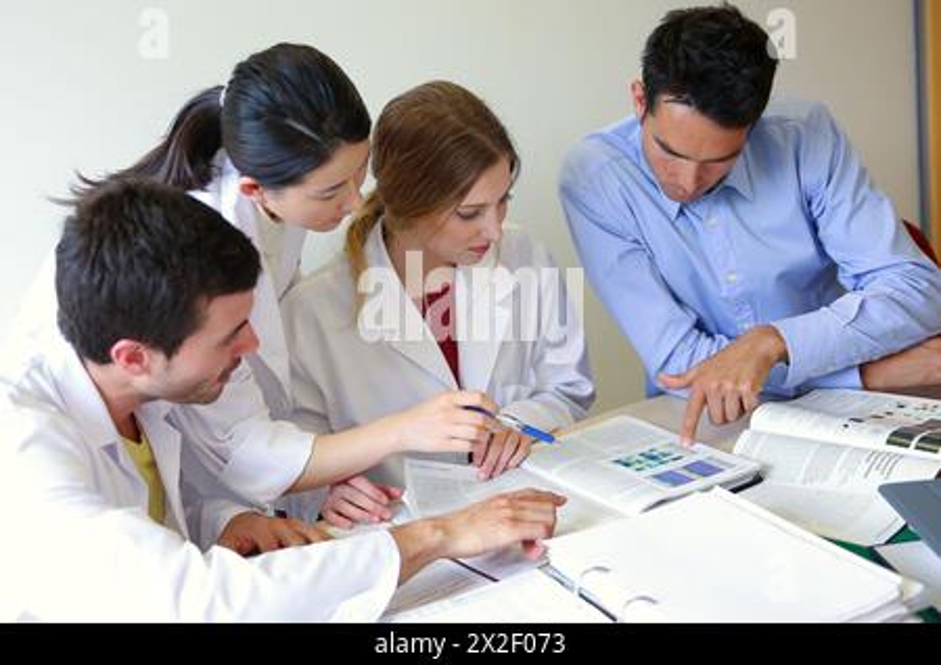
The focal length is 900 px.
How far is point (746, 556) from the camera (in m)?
0.928
